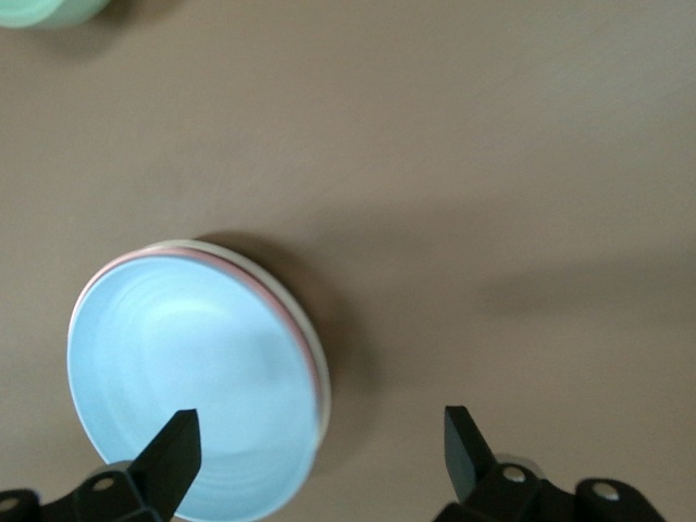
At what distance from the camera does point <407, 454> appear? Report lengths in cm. Its depth is about 29.6 cm.
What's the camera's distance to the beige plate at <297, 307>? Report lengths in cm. It's about 27.5 cm away.
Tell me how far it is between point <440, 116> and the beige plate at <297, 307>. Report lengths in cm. It comes to 14.6 cm.
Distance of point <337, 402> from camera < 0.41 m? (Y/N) Y
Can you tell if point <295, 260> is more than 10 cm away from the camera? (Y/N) Y
